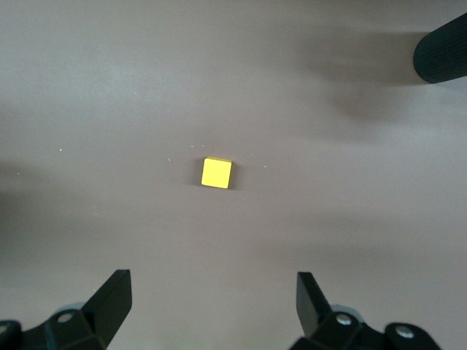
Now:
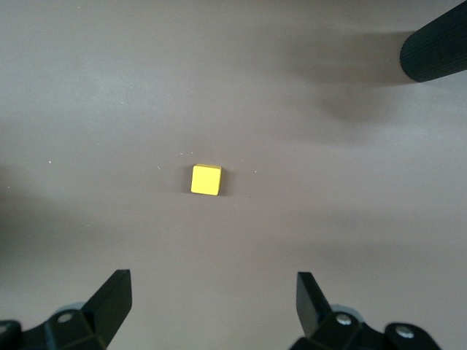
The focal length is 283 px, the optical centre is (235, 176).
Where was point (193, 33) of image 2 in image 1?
[209, 26]
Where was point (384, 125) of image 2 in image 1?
[394, 124]
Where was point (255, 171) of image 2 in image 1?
[265, 166]
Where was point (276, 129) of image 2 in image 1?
[288, 125]
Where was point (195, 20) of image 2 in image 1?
[212, 13]
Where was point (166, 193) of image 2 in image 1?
[176, 185]
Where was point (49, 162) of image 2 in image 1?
[60, 150]
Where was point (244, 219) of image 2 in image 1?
[252, 214]
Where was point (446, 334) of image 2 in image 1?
[446, 333]
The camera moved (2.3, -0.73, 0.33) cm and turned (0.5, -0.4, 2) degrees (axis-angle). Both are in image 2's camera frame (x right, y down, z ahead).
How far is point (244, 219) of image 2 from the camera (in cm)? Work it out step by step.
In image 1: (252, 214)
Lens distortion: small
Without the rotation = (252, 214) rotated by (-0.5, 0.4, -2) degrees = (255, 216)
Shift in x = 255 − 244 = 11 px
Pixels from centre = 255 − 235 = 20 px
Depth = (focal length × move right − pixels from centre × move ahead) ÷ shift = (283 × 2.3 − 20 × 0.33) ÷ 11 = (650.9 − 6.6) ÷ 11 = 644.3 ÷ 11 = 58.6 cm
